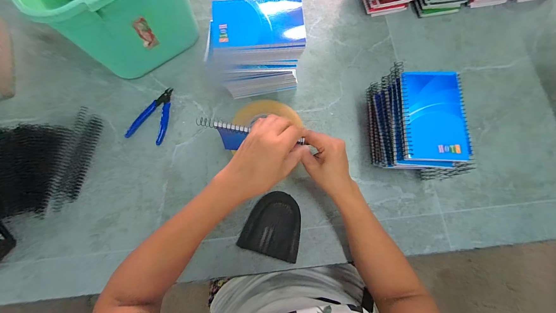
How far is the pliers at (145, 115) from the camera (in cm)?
48.0
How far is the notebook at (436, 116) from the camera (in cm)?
34.1
